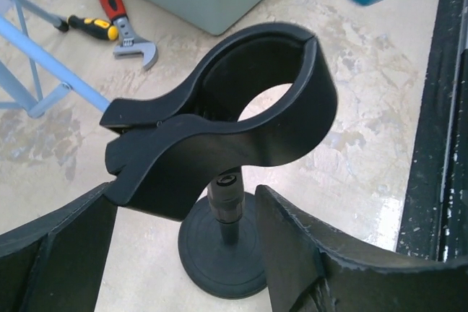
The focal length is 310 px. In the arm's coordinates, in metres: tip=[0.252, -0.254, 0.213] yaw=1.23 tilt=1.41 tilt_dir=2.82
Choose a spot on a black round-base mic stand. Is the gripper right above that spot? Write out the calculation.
Black round-base mic stand: at (219, 250)
Going straight down, the gripper lands at: (185, 191)
Gap right in the picture ≈ -0.002 m
Gap up in the picture ≈ 0.016 m, ignoring height (the point only appears below the landing spot because of the viewpoint)
Picture right, in the arm's axes = (cos(yaw), sin(yaw)) = (cos(1.23), sin(1.23)) = (0.334, 0.942)
Picture up, in the arm's axes = (-sin(yaw), cos(yaw)) = (-0.942, 0.334)
Move = gap right * picture right + gap up * picture up = -0.002 * (0.334, 0.942) + 0.016 * (-0.942, 0.334) = (-0.016, 0.003) m
Goal = tip + move = (0.252, -0.254) + (-0.016, 0.003) = (0.236, -0.251) m
Distance to move = sqrt((-0.016)^2 + 0.003^2) = 0.016 m
Lined up (within 0.02 m)? 0.016 < 0.02, so yes
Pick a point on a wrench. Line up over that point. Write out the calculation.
Wrench: at (134, 46)
Going straight down, the gripper lands at: (185, 191)
Gap right in the picture ≈ -0.119 m
Gap up in the picture ≈ 0.313 m
Picture right, in the arm's axes = (cos(yaw), sin(yaw)) = (cos(1.23), sin(1.23)) = (0.334, 0.942)
Picture up, in the arm's axes = (-sin(yaw), cos(yaw)) = (-0.942, 0.334)
Move = gap right * picture right + gap up * picture up = -0.119 * (0.334, 0.942) + 0.313 * (-0.942, 0.334) = (-0.335, -0.008) m
Goal = tip + move = (0.252, -0.254) + (-0.335, -0.008) = (-0.083, -0.262) m
Distance to move = sqrt((-0.335)^2 + (-0.008)^2) = 0.335 m
Lined up already (within 0.02 m)? 0.335 >= 0.02, so no
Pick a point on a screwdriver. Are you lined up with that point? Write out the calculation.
Screwdriver: at (96, 27)
Going straight down, the gripper lands at: (185, 191)
Gap right in the picture ≈ -0.181 m
Gap up in the picture ≈ 0.354 m
Picture right, in the arm's axes = (cos(yaw), sin(yaw)) = (cos(1.23), sin(1.23)) = (0.334, 0.942)
Picture up, in the arm's axes = (-sin(yaw), cos(yaw)) = (-0.942, 0.334)
Move = gap right * picture right + gap up * picture up = -0.181 * (0.334, 0.942) + 0.354 * (-0.942, 0.334) = (-0.394, -0.052) m
Goal = tip + move = (0.252, -0.254) + (-0.394, -0.052) = (-0.142, -0.306) m
Distance to move = sqrt((-0.394)^2 + (-0.052)^2) = 0.397 m
Lined up (within 0.02 m)? 0.397 >= 0.02, so no
